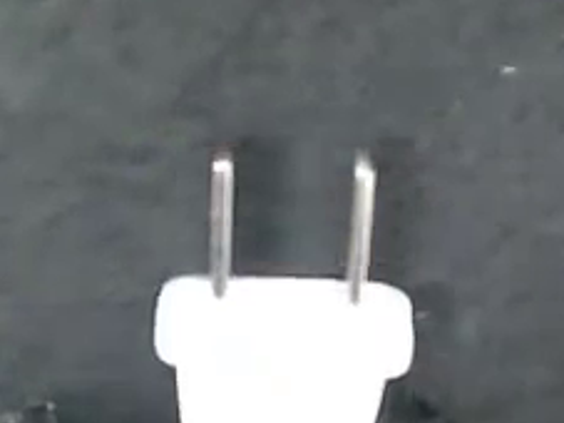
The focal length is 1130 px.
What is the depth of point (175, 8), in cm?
10.2
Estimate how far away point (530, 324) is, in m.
0.12
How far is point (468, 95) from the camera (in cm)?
10.7
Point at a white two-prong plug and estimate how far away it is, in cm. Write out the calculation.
Position in the image: (284, 362)
Opposite edges: (181, 413), (411, 351)
Span in the image = sqrt((411 - 181)^2 + (413 - 351)^2) = 238 px
Physical span: about 2.4 cm
Depth = focal length * physical span / span in the image = 1130 * 2.4 / 238 = 11.4 cm
